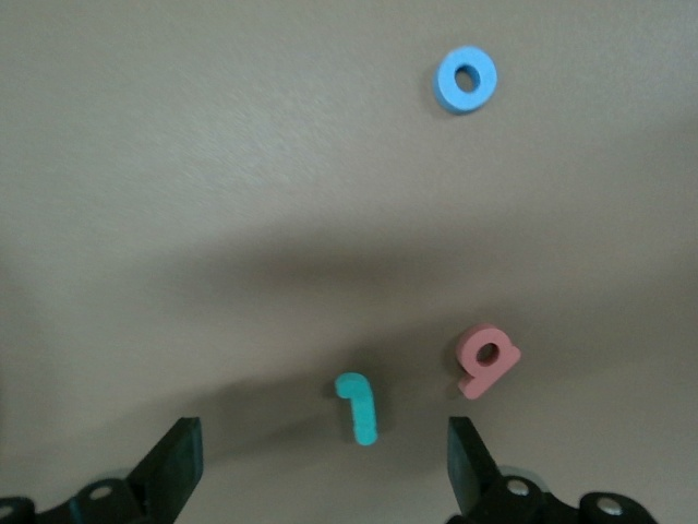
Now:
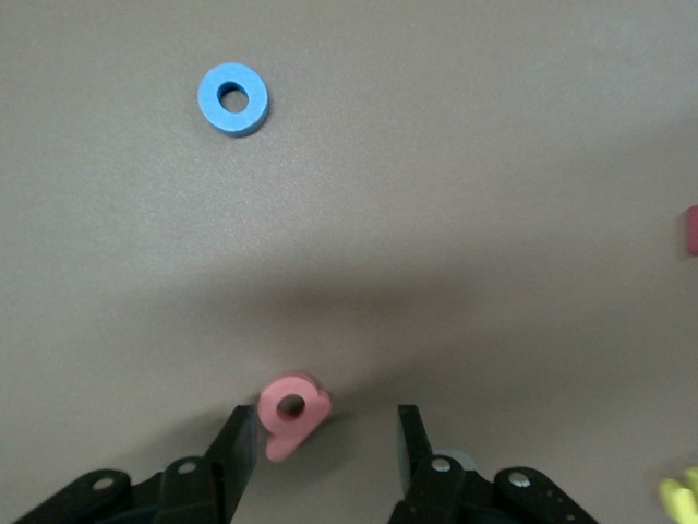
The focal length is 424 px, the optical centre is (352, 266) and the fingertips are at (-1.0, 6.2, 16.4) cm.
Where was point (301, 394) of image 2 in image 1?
[498, 344]
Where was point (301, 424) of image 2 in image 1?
[494, 369]
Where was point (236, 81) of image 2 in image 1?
[472, 64]
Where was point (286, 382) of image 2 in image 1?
[486, 332]
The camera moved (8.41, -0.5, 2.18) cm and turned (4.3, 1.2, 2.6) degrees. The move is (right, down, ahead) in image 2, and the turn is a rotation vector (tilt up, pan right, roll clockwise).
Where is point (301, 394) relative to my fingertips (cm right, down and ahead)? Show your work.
Match in image 1: (498, 344)
Lens distortion: small
Corrected for the turn = (498, 344) rotated by (-4.3, -1.2, -2.6) degrees = (495, 370)
Parallax in x = 495 - 301 = 194 px
Pixels from centre = 495 - 352 = 143 px
Depth = (focal length × move right - pixels from centre × move ahead) / parallax = (424 × 8.41 - 143 × 2.18) / 194 = (3565.84 - 311.74) / 194 = 3254.1 / 194 = 16.8 cm
Right of the camera = (x - centre x) × depth / focal length = (301 - 352) × 16.8 / 424 = -2.0 cm
Down from the camera = (y - centre y) × depth / focal length = (394 - 266) × 16.8 / 424 = 5.1 cm
Offset = (right, down, depth) - fingertips = (-2.0, 5.1, 16.8) - (-1.0, 6.2, 16.4) = (-1.0, -1.1, 0.4) cm
Would the fingertips close on that exact spot? maybe
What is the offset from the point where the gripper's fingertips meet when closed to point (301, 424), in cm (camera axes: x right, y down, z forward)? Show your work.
Match in image 1: (494, 369)
Lens distortion: small
Corrected for the turn = (494, 369) rotated by (-4.3, -1.2, -2.6) degrees = (492, 396)
Parallax in x = 492 - 301 = 191 px
Pixels from centre = 492 - 352 = 140 px
Depth = (focal length × move right - pixels from centre × move ahead) / parallax = (424 × 8.41 - 140 × 2.18) / 191 = (3565.84 - 305.2) / 191 = 3260.64 / 191 = 17.1 cm
Right of the camera = (x - centre x) × depth / focal length = (301 - 352) × 17.1 / 424 = -2.1 cm
Down from the camera = (y - centre y) × depth / focal length = (424 - 266) × 17.1 / 424 = 6.4 cm
Offset = (right, down, depth) - fingertips = (-2.1, 6.4, 17.1) - (-1.0, 6.2, 16.4) = (-1.1, 0.2, 0.7) cm
Would the fingertips close on that exact spot? maybe
